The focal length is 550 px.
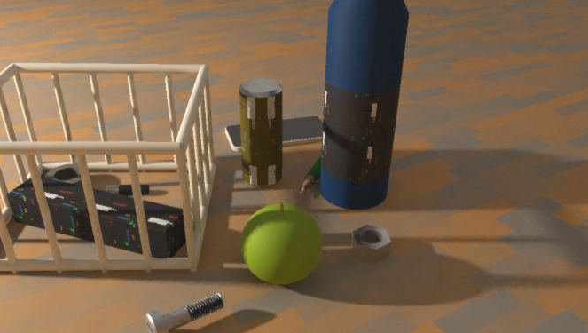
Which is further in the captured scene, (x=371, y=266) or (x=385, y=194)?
(x=385, y=194)

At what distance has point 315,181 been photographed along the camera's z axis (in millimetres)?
729

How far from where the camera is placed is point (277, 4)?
4.986 feet

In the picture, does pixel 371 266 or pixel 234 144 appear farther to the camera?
pixel 234 144

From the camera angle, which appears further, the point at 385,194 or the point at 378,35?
the point at 385,194

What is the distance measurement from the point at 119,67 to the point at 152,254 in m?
0.24

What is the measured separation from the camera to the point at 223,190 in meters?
0.72

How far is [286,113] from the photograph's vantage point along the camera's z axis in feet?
3.03

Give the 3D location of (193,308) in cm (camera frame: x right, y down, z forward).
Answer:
(-9.2, 13.0, 50.6)

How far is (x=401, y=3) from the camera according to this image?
1.905ft

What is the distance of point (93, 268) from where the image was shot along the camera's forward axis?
22.58 inches

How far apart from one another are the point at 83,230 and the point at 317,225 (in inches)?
10.43

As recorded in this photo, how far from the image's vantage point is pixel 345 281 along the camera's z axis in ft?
1.88

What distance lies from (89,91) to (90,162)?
287mm

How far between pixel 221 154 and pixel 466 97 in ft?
1.55

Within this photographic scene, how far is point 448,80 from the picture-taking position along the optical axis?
1063 mm

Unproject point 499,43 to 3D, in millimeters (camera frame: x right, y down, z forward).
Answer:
(474, -284, 1268)
